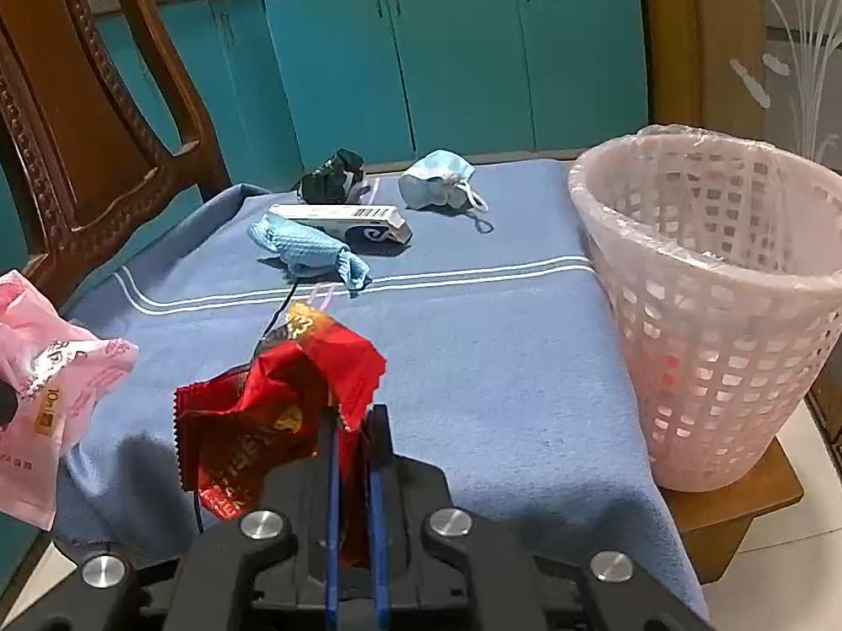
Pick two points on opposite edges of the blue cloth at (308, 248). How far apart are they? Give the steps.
Physical size ≈ 4.5 cm
Endpoints: (299, 278), (316, 227)
Size in the image = √((316 − 299)² + (278 − 227)²) = 54 px
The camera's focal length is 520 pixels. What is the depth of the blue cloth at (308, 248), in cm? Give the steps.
Depth = focal length × physical size ÷ size in the image = 520 × 4.5 ÷ 54 = 43.3 cm
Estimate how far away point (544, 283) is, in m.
0.35
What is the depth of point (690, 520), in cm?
37.0
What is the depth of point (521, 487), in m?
0.22
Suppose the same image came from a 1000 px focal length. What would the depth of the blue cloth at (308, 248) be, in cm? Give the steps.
Depth = focal length × physical size ÷ size in the image = 1000 × 4.5 ÷ 54 = 83.3 cm
